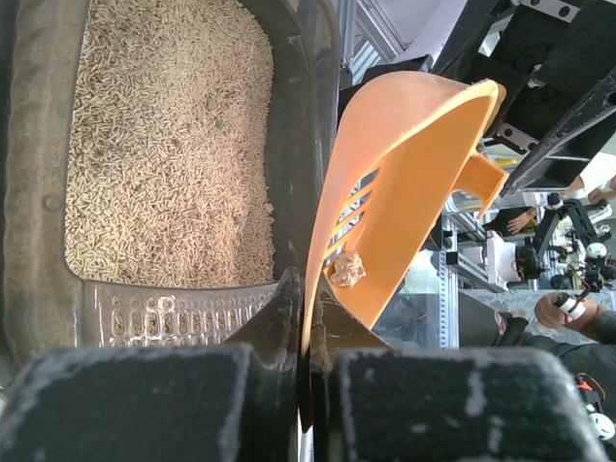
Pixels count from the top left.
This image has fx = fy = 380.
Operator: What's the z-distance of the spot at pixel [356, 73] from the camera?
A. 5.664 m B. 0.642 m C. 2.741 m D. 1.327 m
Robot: B
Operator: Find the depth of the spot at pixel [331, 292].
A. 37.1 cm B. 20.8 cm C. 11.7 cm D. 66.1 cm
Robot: C
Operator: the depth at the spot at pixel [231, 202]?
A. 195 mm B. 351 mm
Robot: B
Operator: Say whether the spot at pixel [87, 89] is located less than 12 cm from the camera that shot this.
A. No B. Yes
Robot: A
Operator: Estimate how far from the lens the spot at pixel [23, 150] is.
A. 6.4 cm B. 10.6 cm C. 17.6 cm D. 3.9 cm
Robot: C
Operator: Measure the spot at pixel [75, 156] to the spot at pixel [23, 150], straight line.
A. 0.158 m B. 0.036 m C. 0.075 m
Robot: C
